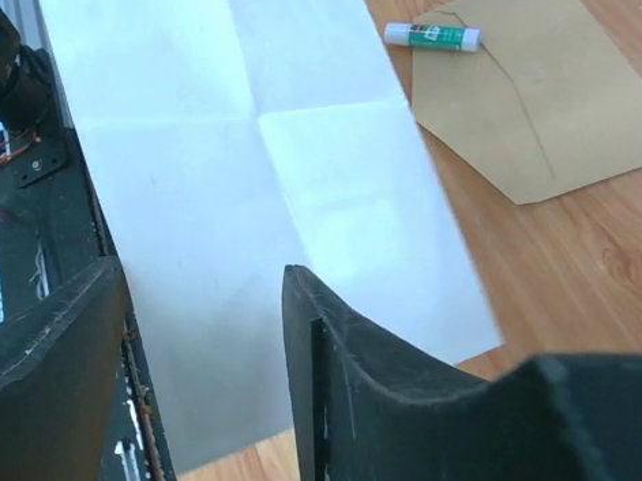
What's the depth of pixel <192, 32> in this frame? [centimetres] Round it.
18 centimeters
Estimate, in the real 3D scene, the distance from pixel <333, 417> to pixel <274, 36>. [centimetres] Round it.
15 centimeters
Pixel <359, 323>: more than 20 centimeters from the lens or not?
no
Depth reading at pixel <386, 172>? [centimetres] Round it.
21 centimeters
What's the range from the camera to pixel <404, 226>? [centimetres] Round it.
21 centimeters
